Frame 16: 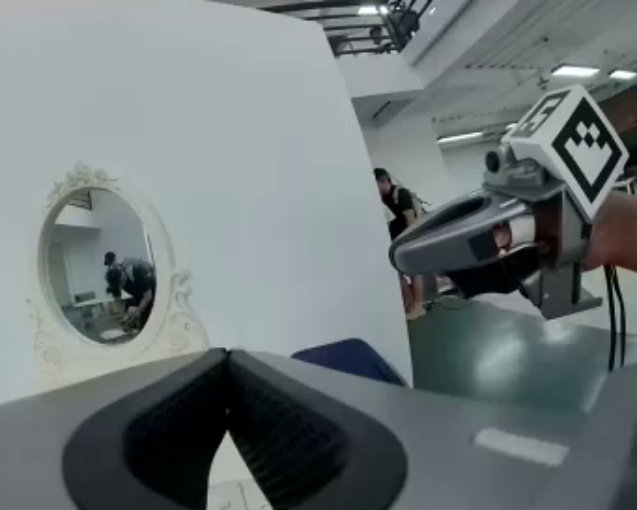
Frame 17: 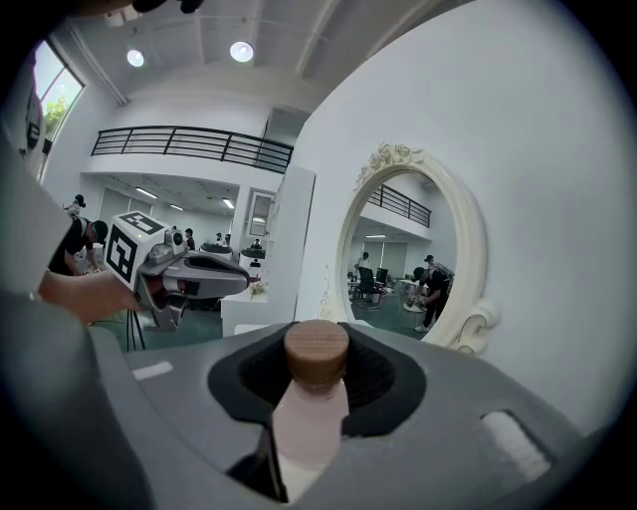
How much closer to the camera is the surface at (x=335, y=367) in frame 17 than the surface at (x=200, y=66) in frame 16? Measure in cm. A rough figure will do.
76 centimeters
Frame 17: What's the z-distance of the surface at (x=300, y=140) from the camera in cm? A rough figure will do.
235 centimeters
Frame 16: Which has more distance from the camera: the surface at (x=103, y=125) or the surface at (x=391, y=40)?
the surface at (x=391, y=40)
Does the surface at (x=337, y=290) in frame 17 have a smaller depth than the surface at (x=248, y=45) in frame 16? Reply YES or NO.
YES
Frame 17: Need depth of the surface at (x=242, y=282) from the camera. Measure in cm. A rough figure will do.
18 centimeters
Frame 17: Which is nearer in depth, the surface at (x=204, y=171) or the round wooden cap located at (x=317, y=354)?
the round wooden cap located at (x=317, y=354)
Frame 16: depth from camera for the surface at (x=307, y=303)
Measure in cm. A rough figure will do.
97 centimeters
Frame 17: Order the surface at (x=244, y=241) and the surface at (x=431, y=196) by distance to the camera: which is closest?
the surface at (x=431, y=196)
